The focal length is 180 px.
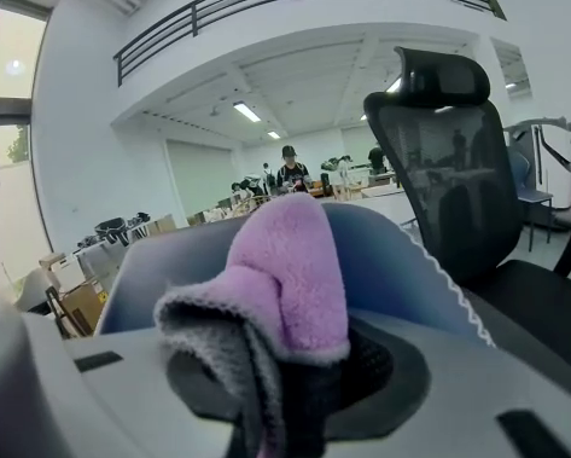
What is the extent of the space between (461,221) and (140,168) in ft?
12.232

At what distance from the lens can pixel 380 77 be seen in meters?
2.716

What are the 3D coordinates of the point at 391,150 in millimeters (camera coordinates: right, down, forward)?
(223, -166, 326)

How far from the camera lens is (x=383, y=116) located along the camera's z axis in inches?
12.78

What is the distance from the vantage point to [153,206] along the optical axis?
2884mm

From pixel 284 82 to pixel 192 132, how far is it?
248.3 centimetres

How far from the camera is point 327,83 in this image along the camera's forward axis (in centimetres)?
293.1

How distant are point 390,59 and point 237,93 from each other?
9.003ft

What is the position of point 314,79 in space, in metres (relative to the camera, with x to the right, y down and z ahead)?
(0.472, -2.724, 2.682)

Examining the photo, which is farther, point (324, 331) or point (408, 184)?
point (408, 184)

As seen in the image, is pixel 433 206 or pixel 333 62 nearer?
pixel 433 206

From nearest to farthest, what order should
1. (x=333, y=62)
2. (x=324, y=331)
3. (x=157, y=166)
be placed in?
1. (x=324, y=331)
2. (x=333, y=62)
3. (x=157, y=166)

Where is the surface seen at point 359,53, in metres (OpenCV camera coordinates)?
(1.033, -2.599, 1.883)

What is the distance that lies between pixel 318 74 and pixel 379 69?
3.908 ft

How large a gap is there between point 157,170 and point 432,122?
3.878 meters

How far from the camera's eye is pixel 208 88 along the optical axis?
7.676 feet

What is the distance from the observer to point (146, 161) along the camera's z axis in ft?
8.781

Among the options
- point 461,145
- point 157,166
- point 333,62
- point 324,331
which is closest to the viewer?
point 324,331

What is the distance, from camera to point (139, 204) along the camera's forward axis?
2.556 m

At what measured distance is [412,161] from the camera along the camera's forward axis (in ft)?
1.056

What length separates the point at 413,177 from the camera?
323 millimetres

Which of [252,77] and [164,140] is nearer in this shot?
[252,77]

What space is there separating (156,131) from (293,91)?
277.0 cm
